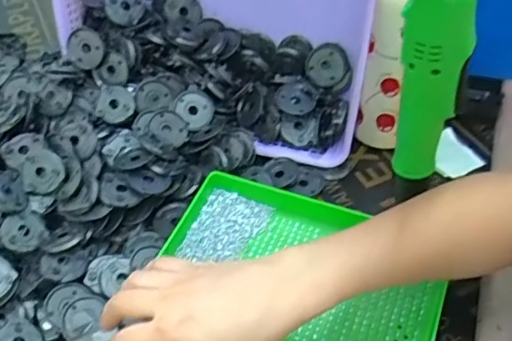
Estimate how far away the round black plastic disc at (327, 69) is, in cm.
59.9
